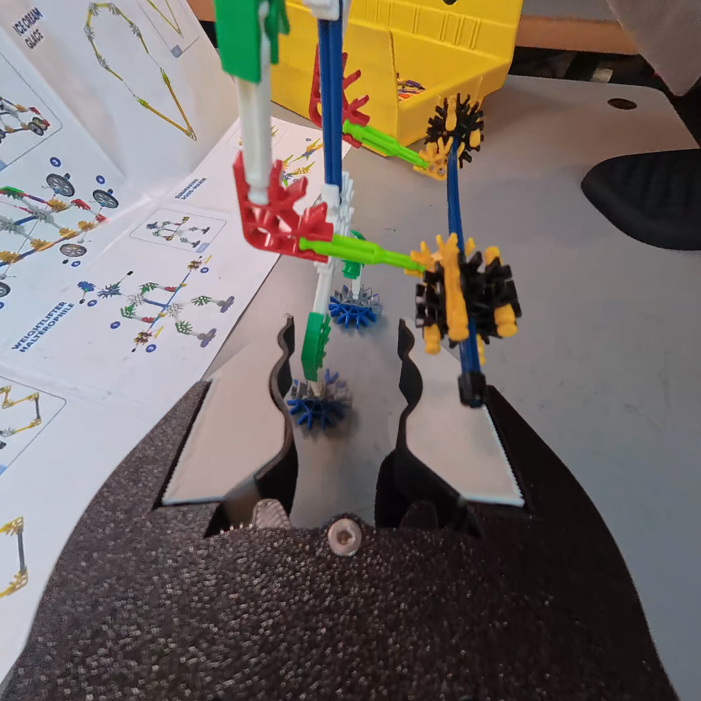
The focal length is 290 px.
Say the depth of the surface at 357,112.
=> 0.113 metres
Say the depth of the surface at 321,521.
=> 0.147 metres
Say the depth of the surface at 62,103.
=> 0.228 metres
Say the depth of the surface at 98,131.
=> 0.252 metres
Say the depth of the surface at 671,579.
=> 0.134 metres
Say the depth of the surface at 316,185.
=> 0.305 metres
